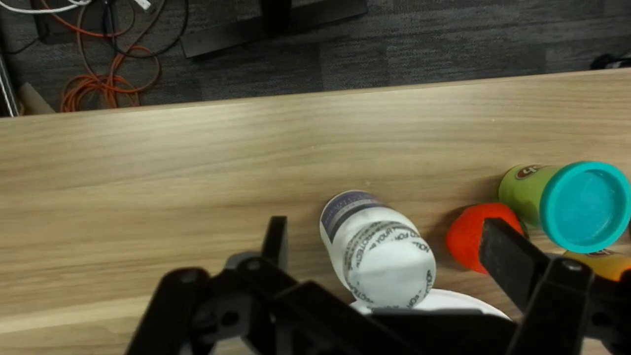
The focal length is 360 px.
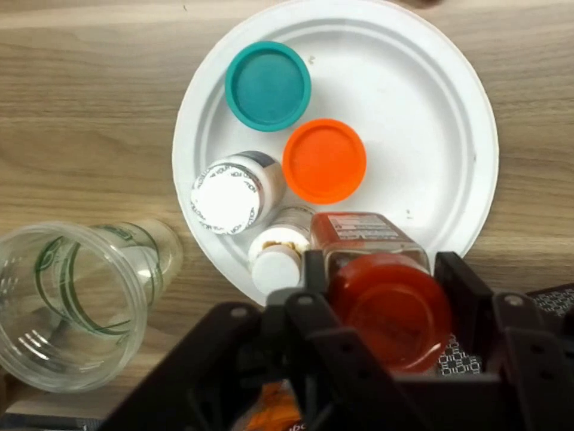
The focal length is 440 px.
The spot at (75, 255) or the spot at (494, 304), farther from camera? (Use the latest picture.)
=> spot at (75, 255)
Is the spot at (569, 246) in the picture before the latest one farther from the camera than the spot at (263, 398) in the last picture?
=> no
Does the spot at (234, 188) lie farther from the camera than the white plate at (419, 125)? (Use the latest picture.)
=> no
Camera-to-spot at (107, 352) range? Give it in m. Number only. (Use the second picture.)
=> 0.267
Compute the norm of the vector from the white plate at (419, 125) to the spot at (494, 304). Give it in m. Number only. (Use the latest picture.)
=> 0.198
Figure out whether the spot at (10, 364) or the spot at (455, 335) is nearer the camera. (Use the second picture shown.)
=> spot at (455, 335)
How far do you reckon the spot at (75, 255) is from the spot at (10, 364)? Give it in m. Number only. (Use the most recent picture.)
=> 0.077
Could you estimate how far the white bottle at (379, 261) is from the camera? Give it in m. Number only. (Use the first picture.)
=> 0.156
